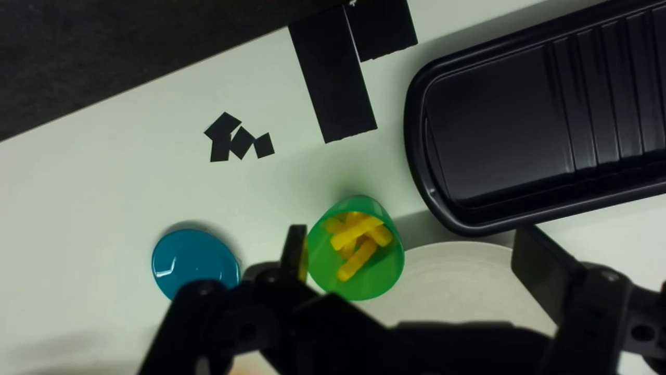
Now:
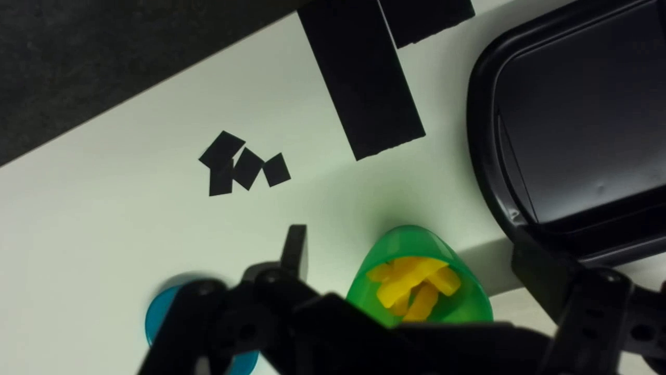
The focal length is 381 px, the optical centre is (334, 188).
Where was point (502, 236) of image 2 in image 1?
[426, 209]
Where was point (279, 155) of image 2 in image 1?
[266, 134]
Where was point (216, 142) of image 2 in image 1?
[218, 121]
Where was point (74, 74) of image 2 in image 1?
[74, 39]
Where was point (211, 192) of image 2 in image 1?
[212, 159]
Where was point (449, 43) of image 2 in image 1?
[397, 62]
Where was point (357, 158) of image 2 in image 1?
[325, 141]
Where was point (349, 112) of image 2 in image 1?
[322, 106]
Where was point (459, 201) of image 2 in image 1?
[398, 180]
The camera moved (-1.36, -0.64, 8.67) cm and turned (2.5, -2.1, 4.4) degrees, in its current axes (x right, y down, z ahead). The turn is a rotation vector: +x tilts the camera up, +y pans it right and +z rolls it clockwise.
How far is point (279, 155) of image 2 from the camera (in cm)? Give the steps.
In image 1: (266, 134)
Lens distortion: small
Corrected for the turn = (266, 134) rotated by (-2.5, 2.1, -4.4) degrees = (277, 156)
Shift in x = 277 - 279 = -2 px, too small to triangulate
Depth ≈ 27.0 cm
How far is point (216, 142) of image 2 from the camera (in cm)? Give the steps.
In image 1: (218, 121)
Lens distortion: small
Corrected for the turn = (218, 121) rotated by (-2.5, 2.1, -4.4) degrees = (230, 147)
Shift in x = 230 - 216 = 14 px
Pixels from centre = 230 - 334 = -104 px
Depth = (focal length · move right - pixels from centre · move ahead) / shift = (381 · (-1.36) - (-104) · 8.67) / 14 = (-518.16 - (-901.68)) / 14 = 383.52 / 14 = 27.4 cm
